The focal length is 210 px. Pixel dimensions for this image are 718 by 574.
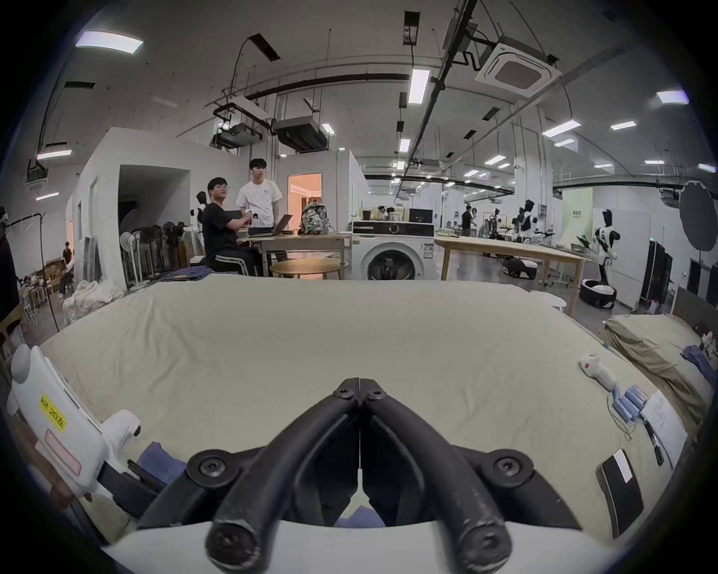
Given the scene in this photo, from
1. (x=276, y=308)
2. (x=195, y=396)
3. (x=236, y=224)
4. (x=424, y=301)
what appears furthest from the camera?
(x=236, y=224)

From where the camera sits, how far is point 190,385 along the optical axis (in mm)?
300

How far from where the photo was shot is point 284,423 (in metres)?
0.268

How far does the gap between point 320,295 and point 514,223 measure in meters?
5.363

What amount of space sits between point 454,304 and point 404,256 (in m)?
0.823

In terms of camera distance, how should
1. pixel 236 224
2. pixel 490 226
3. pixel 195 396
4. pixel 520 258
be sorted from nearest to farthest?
1. pixel 195 396
2. pixel 236 224
3. pixel 520 258
4. pixel 490 226

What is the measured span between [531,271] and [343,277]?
3722 millimetres

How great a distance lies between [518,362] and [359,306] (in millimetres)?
498

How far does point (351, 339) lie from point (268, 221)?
2.253 meters

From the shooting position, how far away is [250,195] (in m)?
2.123

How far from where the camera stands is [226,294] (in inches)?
30.47

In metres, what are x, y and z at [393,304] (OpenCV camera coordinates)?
(0.121, 0.061, 0.728)

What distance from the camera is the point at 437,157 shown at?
7211 millimetres

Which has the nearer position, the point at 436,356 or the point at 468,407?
the point at 468,407

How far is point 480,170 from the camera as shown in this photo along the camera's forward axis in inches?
258.26

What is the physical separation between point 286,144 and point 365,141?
143.31 inches

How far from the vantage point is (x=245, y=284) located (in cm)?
91.4

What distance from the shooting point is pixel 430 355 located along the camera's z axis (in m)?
0.441

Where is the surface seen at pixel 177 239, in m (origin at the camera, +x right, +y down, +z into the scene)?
(-3.810, -1.002, 3.326)

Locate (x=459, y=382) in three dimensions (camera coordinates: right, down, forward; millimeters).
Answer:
(191, 183, 351)

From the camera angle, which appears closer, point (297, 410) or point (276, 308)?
point (297, 410)

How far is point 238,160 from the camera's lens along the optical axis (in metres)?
4.987

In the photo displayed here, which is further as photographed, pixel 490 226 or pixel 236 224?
pixel 490 226
